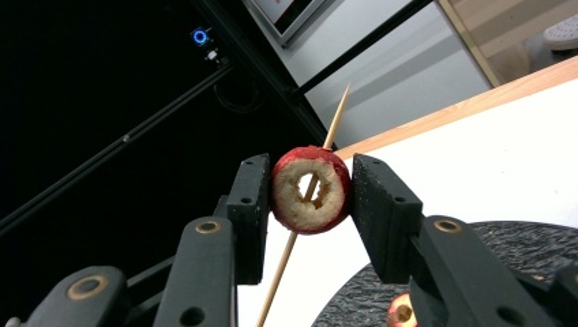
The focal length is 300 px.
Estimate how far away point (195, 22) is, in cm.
134.5
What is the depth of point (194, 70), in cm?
130.8
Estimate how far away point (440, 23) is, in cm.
117.9
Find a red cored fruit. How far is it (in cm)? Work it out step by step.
Position in the image: (310, 217)
Endpoints: (311, 146), (311, 233)
Size in the image = 233 − 146 = 87 px
Actual size ≈ 2.8 cm
Depth = focal length × actual size ÷ size in the image = 300 × 2.8 ÷ 87 = 9.7 cm
